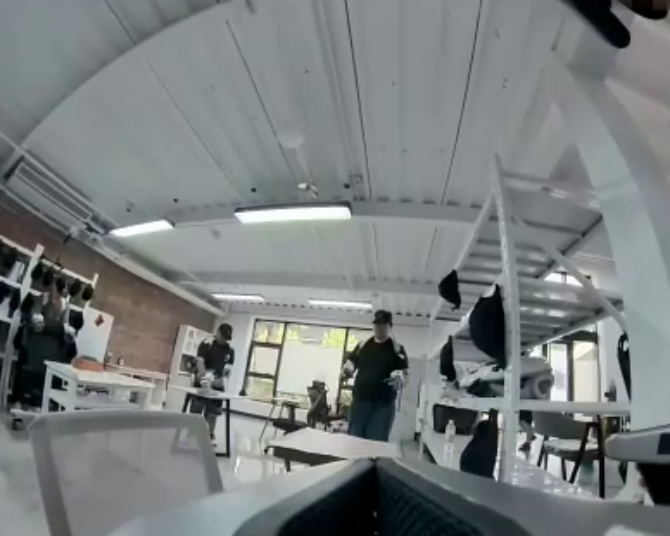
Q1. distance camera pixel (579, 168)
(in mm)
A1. 1643mm

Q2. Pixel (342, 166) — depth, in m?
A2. 2.510m

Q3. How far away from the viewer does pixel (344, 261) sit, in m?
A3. 4.223m

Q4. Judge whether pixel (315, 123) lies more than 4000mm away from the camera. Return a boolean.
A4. False

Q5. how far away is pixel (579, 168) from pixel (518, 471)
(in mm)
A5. 2383mm

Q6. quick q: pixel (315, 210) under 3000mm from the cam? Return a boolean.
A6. True

